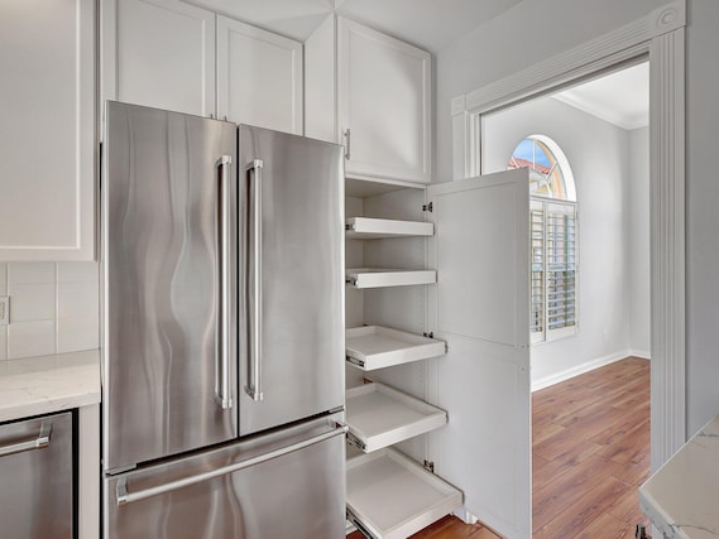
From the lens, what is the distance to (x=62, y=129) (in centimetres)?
134

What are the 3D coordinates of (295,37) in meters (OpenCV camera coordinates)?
(-0.32, -1.16, 1.88)

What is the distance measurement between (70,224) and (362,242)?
1.58 meters

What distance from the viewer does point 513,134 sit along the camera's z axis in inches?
131

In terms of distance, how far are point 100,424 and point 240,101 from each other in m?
1.38

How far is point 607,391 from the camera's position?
3.49 metres

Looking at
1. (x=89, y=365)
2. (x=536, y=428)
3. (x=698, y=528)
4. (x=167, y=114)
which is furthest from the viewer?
(x=536, y=428)

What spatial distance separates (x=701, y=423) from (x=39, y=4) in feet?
8.65

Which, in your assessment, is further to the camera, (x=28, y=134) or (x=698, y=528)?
(x=28, y=134)

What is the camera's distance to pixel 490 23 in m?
1.81

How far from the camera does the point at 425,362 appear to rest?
2115 mm

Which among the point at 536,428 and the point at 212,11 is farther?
the point at 536,428

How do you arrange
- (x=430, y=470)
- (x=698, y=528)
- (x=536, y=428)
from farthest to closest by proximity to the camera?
1. (x=536, y=428)
2. (x=430, y=470)
3. (x=698, y=528)

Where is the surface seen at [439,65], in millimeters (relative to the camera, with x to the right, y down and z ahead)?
(446, -1146, 2103)

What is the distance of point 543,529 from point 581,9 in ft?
7.56

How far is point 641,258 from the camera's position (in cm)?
458

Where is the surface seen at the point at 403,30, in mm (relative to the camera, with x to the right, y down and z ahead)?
(222, -1197, 1885)

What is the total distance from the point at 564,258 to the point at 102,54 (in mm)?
3936

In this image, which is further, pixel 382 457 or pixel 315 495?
pixel 382 457

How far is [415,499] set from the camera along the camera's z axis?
190 cm

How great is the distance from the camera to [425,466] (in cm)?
210

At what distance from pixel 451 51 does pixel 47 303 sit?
2.29m

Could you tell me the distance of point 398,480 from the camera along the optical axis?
81.2 inches
